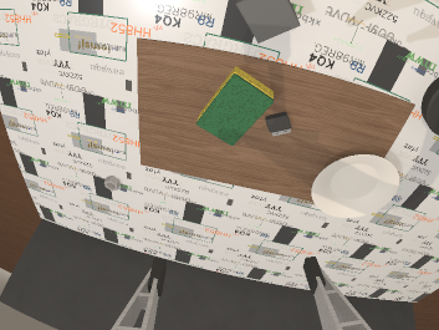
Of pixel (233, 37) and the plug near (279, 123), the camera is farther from the plug near (279, 123).
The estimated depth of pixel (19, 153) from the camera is fifty-three centimetres.
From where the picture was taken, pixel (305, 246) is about fifty-eight centimetres away.
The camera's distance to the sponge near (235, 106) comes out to thirty-five centimetres.
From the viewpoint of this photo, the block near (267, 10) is twenty-five centimetres away.
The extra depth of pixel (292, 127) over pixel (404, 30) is twelve centimetres.
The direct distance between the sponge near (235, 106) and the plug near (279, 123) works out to seven centimetres.
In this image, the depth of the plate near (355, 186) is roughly forty-four centimetres.
